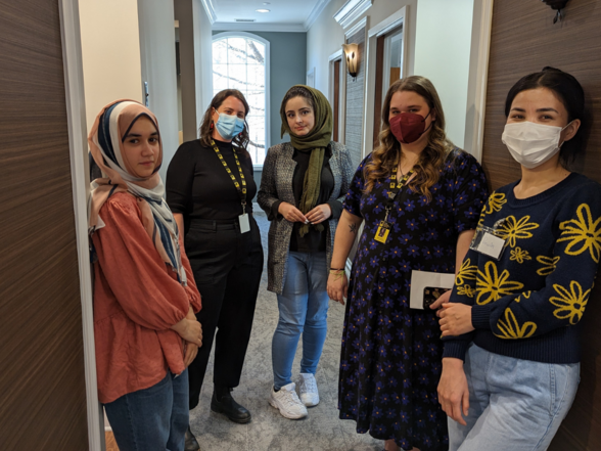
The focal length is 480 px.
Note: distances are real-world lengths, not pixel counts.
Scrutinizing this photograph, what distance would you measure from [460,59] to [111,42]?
74.6 inches

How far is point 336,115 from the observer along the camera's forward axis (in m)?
5.45

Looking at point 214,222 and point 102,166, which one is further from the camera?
point 214,222

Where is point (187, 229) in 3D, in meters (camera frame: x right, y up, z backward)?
(-0.47, -0.02, -1.99)

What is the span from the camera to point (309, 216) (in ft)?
6.80

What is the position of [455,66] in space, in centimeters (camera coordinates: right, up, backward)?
(90, 92, -276)

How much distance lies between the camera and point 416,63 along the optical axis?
2688 mm

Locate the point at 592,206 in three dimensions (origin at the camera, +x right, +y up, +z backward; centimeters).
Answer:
(62, 4, -102)

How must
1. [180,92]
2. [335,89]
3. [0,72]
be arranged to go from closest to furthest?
[0,72]
[180,92]
[335,89]

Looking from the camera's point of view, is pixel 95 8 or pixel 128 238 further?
pixel 95 8

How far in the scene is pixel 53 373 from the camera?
0.89 metres

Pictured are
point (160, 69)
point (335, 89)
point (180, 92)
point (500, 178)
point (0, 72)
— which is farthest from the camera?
point (335, 89)

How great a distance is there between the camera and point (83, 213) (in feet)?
3.41

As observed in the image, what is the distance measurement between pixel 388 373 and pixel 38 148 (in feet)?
4.20

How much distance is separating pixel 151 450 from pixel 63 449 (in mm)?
314

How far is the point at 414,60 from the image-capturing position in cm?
270

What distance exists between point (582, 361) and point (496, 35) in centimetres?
100

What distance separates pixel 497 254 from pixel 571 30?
0.57 metres

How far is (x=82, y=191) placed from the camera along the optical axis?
3.38 feet

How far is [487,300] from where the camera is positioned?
1209mm

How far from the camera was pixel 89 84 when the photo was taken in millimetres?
1958

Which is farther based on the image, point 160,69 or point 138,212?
point 160,69

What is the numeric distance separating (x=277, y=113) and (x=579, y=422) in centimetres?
713
